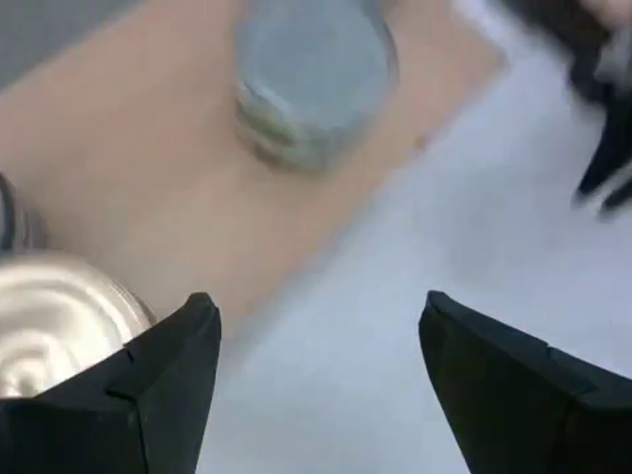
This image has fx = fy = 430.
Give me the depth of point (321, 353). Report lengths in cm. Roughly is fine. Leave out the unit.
39

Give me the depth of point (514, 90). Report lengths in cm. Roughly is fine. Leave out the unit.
51

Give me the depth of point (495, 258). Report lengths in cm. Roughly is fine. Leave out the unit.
45

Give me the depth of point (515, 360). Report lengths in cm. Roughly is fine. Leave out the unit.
7

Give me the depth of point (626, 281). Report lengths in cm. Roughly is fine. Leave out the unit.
49

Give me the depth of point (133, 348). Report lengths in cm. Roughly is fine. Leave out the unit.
7

